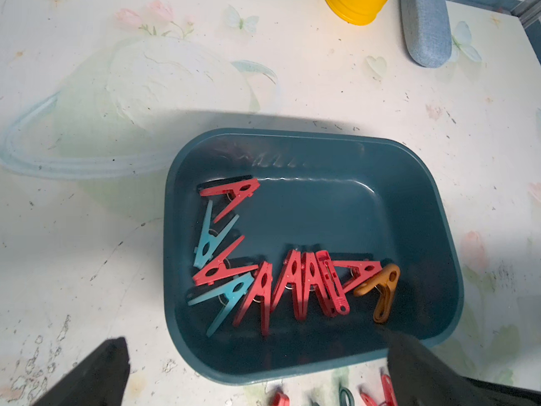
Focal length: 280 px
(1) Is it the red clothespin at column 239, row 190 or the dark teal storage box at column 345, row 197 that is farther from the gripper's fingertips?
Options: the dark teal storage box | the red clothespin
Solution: the dark teal storage box
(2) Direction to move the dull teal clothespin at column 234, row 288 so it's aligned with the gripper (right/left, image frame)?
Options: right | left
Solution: right
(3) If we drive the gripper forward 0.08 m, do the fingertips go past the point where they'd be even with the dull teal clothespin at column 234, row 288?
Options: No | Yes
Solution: No
